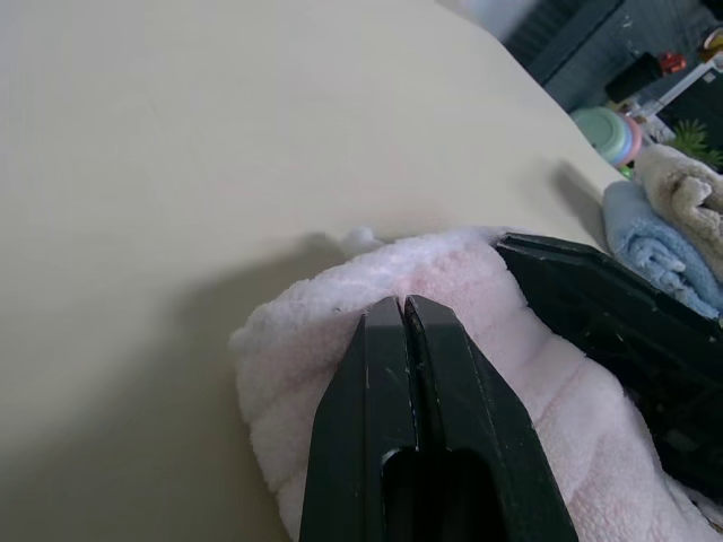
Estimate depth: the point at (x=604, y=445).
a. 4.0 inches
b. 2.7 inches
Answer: a. 4.0 inches
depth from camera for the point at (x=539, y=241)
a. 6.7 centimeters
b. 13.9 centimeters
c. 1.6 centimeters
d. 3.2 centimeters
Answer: b. 13.9 centimeters
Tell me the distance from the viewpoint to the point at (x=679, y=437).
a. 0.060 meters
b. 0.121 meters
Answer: b. 0.121 meters
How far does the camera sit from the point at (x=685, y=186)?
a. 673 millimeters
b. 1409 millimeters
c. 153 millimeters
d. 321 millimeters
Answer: d. 321 millimeters
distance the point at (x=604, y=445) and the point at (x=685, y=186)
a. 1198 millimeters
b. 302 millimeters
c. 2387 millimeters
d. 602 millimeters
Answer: b. 302 millimeters
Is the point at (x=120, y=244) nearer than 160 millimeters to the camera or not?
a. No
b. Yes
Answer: b. Yes
